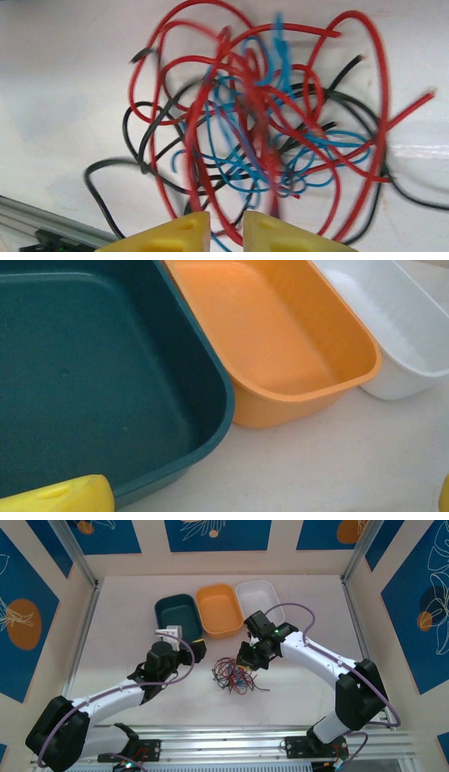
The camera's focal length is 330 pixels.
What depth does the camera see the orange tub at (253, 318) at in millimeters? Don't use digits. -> three hundred sixty-five millimetres
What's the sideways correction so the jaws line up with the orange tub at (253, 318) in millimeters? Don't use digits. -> left by twenty-two millimetres
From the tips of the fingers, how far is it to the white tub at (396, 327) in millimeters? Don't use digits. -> four hundred eighteen millimetres
